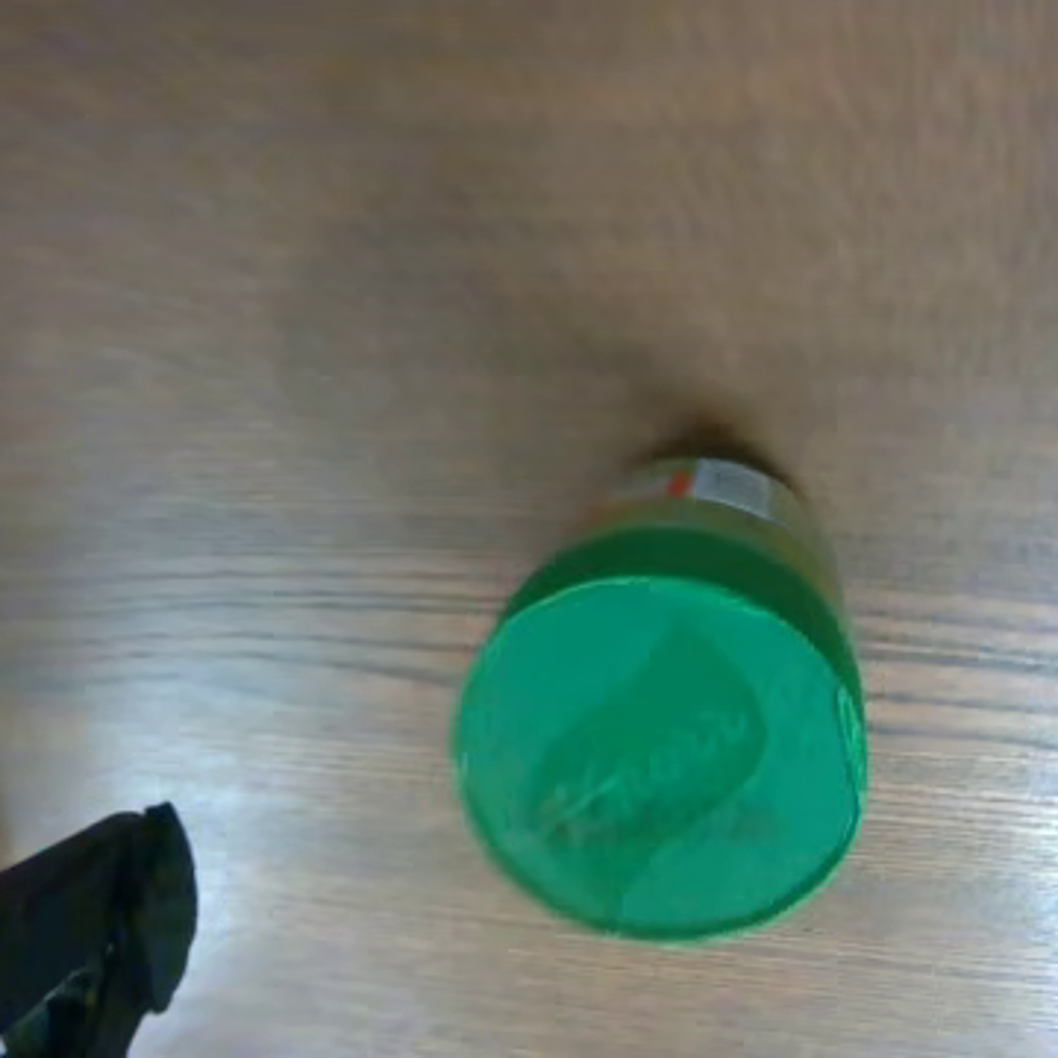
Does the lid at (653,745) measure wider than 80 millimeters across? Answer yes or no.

no

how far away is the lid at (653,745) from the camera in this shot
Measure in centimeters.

14.7 centimeters

